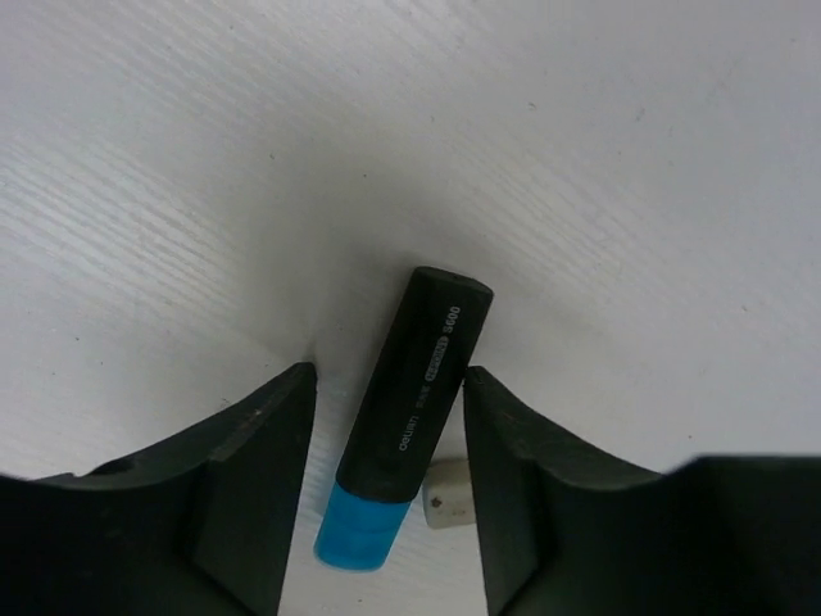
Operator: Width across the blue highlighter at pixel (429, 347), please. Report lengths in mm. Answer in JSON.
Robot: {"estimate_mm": 25}
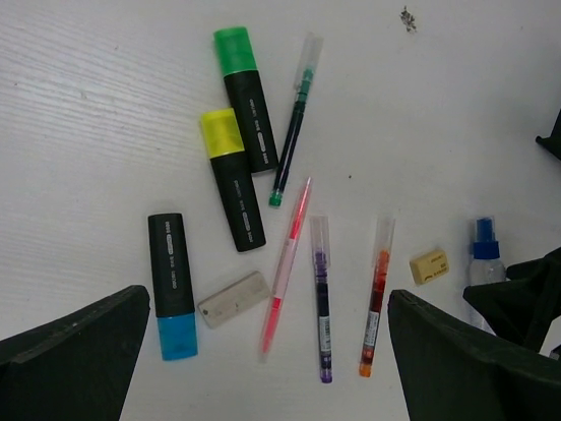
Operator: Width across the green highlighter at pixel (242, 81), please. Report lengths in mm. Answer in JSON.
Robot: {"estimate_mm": 25}
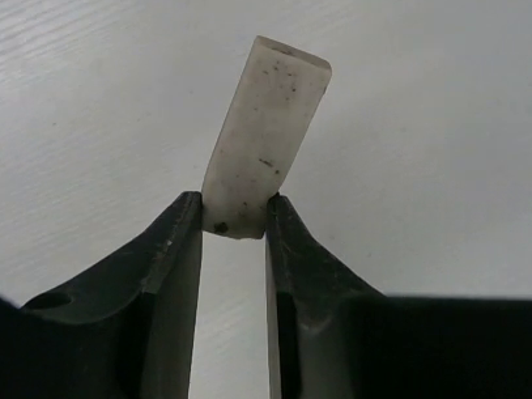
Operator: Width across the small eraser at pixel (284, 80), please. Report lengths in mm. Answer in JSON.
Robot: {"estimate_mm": 20}
